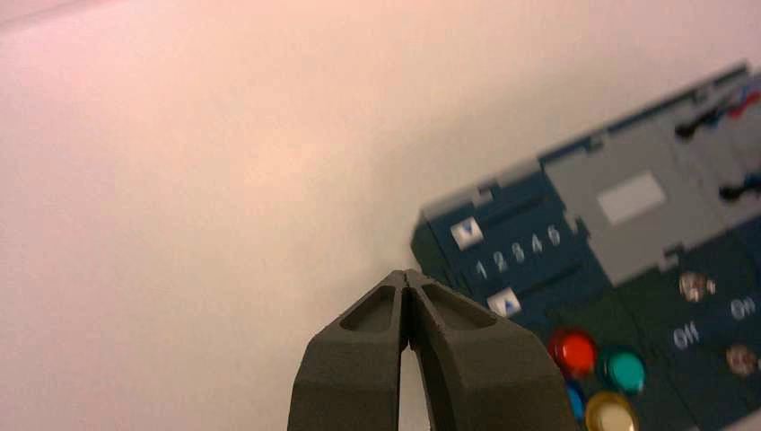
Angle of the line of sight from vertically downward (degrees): 15°
